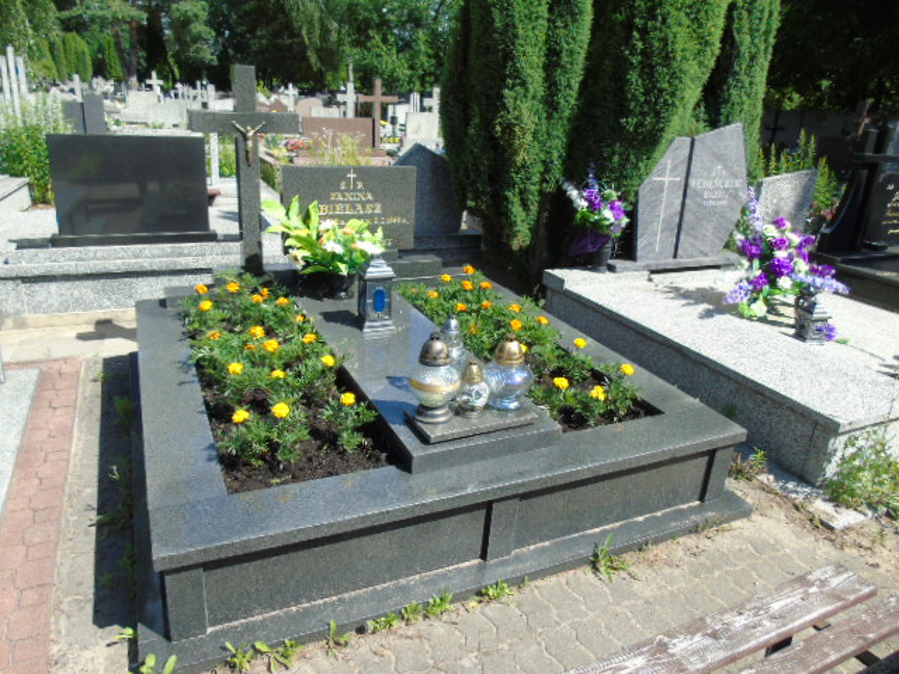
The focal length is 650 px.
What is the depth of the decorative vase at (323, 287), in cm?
348.9
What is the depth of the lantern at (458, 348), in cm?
235.0
